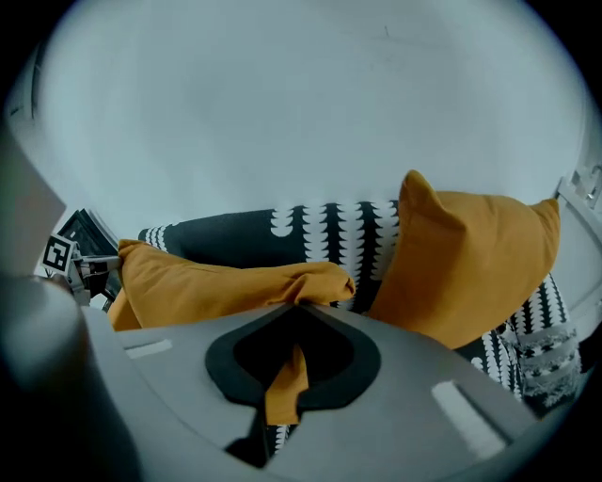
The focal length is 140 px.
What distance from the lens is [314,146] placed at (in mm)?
189

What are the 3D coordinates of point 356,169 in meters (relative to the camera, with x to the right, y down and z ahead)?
(0.087, -0.108, 0.204)

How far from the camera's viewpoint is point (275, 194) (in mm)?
240

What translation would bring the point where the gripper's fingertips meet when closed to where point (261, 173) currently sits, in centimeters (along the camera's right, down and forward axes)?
(-6.0, -16.2, 11.8)

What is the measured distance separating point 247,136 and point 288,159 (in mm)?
74

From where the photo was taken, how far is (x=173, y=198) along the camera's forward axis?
0.873 feet

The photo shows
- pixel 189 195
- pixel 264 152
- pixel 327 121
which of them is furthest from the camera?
pixel 189 195

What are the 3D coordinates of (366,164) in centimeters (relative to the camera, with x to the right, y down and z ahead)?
(10.1, -11.5, 19.5)

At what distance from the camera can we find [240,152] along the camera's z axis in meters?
0.203

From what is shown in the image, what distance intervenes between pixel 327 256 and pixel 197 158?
302mm

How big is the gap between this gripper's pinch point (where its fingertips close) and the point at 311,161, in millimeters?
200

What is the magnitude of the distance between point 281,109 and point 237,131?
0.250 ft

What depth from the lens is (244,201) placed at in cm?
25.1

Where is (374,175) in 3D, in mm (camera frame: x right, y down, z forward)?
(119, -101, 204)

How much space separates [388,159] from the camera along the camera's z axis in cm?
18.4

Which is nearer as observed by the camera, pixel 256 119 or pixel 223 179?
pixel 256 119

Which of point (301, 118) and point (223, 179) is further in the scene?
point (223, 179)

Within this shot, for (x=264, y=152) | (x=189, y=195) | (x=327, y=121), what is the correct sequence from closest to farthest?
1. (x=327, y=121)
2. (x=264, y=152)
3. (x=189, y=195)

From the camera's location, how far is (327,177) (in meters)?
0.217

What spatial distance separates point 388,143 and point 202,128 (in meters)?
0.296

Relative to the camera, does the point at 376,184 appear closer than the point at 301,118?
No

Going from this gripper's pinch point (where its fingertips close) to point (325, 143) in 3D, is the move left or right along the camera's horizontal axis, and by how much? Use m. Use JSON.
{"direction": "right", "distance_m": 0.043}

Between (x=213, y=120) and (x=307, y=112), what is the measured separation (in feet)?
0.485

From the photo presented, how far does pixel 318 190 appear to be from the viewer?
0.228m

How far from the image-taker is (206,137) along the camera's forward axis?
0.185 m

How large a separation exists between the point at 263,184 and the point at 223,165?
8.3 cm
